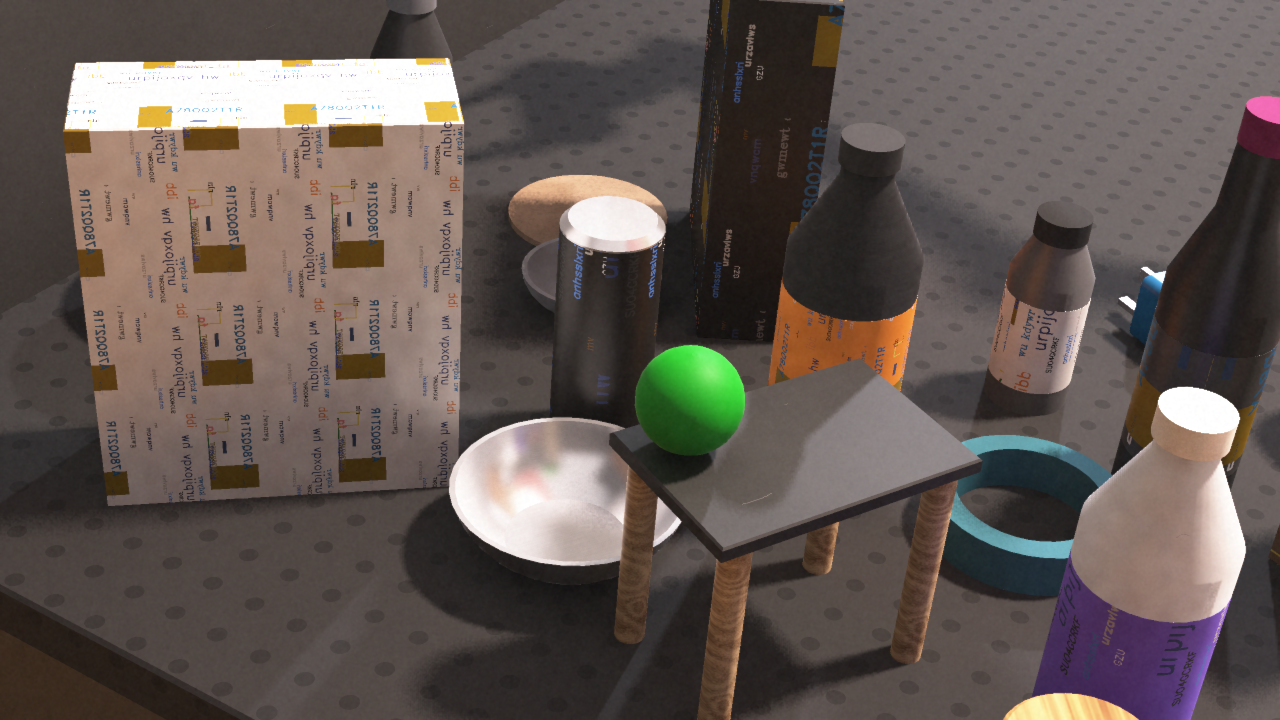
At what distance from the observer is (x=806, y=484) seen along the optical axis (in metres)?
0.748

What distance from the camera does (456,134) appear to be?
0.804 meters

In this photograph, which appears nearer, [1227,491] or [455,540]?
[1227,491]

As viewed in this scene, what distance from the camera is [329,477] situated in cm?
89.8

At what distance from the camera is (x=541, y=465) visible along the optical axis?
91.0cm

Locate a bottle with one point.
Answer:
(1042,313)

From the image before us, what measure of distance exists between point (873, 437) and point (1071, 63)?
29.08 inches

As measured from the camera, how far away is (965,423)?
996 millimetres

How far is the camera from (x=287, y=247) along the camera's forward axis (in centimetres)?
82.0

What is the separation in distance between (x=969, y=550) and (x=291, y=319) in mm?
348

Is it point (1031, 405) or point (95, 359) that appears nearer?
point (95, 359)

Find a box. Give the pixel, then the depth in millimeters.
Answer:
[269,273], 826 millimeters

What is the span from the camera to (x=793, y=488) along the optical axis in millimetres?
745

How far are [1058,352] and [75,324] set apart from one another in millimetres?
552

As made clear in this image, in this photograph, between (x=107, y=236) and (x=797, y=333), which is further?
(x=797, y=333)

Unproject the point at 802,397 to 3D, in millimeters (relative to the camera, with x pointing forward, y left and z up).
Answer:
(802, -73, -17)

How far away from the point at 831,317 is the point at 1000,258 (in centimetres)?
33.6

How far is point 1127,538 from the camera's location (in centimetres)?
68.5

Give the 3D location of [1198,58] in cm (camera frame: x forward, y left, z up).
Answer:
(145.0, -45.3, 24.5)
